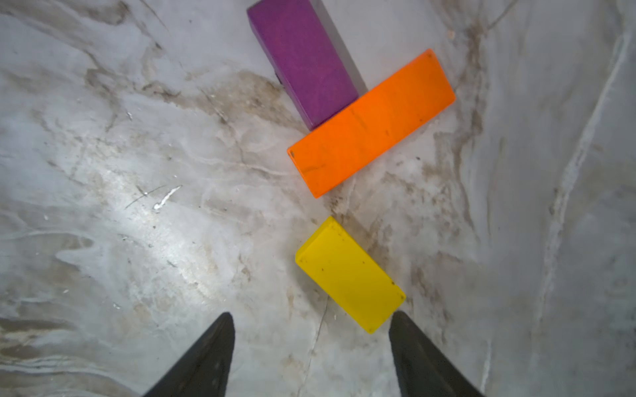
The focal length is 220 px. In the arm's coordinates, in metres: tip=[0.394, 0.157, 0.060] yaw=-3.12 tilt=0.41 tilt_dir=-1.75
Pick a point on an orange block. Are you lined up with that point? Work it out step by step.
Orange block: pixel (361, 133)
Where the gripper would land: (309, 281)
Offset right in the image ≈ 0.025 m
Offset up in the image ≈ 0.080 m
Image right, in the arm's axes = (cos(yaw), sin(yaw)) = (cos(-3.12), sin(-3.12)) = (-1.000, -0.022)
Image up, in the arm's axes = (-sin(yaw), cos(yaw)) = (0.022, -1.000)
Move = offset right × image right + offset up × image up = 0.025 × (-1.000, -0.022) + 0.080 × (0.022, -1.000) = (-0.023, -0.081) m
Goal = tip + move = (0.394, 0.157) + (-0.023, -0.081) = (0.371, 0.076) m
Distance to move = √((-0.023)² + (-0.081)²) = 0.084 m
Lined up (within 0.02 m)? 0.084 ≥ 0.02, so no
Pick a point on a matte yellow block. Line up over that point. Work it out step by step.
Matte yellow block: pixel (332, 258)
Where the gripper would land: (309, 281)
Offset right in the image ≈ 0.011 m
Offset up in the image ≈ 0.019 m
Image right, in the arm's axes = (cos(yaw), sin(yaw)) = (cos(-3.12), sin(-3.12)) = (-1.000, -0.022)
Image up, in the arm's axes = (-sin(yaw), cos(yaw)) = (0.022, -1.000)
Move = offset right × image right + offset up × image up = 0.011 × (-1.000, -0.022) + 0.019 × (0.022, -1.000) = (-0.011, -0.019) m
Goal = tip + move = (0.394, 0.157) + (-0.011, -0.019) = (0.383, 0.138) m
Distance to move = √((-0.011)² + (-0.019)²) = 0.022 m
Lined up before moving (within 0.02 m)? 0.022 ≥ 0.02, so no
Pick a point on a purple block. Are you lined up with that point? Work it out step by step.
Purple block: pixel (286, 23)
Where the gripper would land: (309, 281)
Offset right in the image ≈ -0.014 m
Offset up in the image ≈ 0.126 m
Image right, in the arm's axes = (cos(yaw), sin(yaw)) = (cos(-3.12), sin(-3.12)) = (-1.000, -0.022)
Image up, in the arm's axes = (-sin(yaw), cos(yaw)) = (0.022, -1.000)
Move = offset right × image right + offset up × image up = -0.014 × (-1.000, -0.022) + 0.126 × (0.022, -1.000) = (0.017, -0.126) m
Goal = tip + move = (0.394, 0.157) + (0.017, -0.126) = (0.411, 0.031) m
Distance to move = √(0.017² + (-0.126)²) = 0.127 m
Lined up (within 0.02 m)? 0.127 ≥ 0.02, so no
